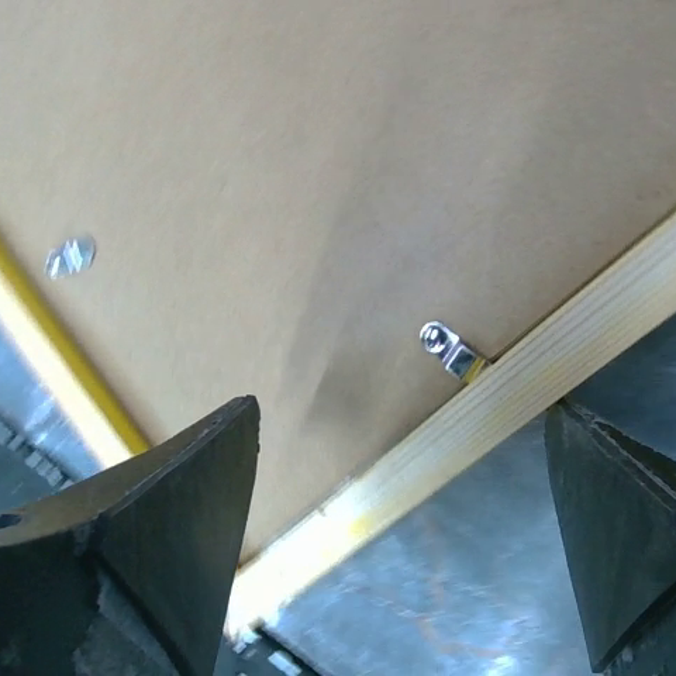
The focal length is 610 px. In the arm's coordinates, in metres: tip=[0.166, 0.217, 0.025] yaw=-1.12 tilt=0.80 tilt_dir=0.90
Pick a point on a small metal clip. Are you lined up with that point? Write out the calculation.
Small metal clip: at (445, 345)
Where the gripper would land if lowered straight down: (424, 393)
Error right in the picture ≈ 0.006 m
Error up in the picture ≈ 0.014 m
Picture right, in the arm's axes = (cos(yaw), sin(yaw)) = (cos(-1.12), sin(-1.12)) = (0.436, -0.900)
Picture up, in the arm's axes = (-sin(yaw), cos(yaw)) = (0.900, 0.436)
Move = error right * picture right + error up * picture up = 0.006 * (0.436, -0.900) + 0.014 * (0.900, 0.436) = (0.015, 0.001) m
Goal = tip + move = (0.166, 0.217) + (0.015, 0.001) = (0.181, 0.218) m
Length of the move = sqrt(0.015^2 + 0.001^2) = 0.015 m
Lined up (within 0.02 m)? 0.015 < 0.02, so yes
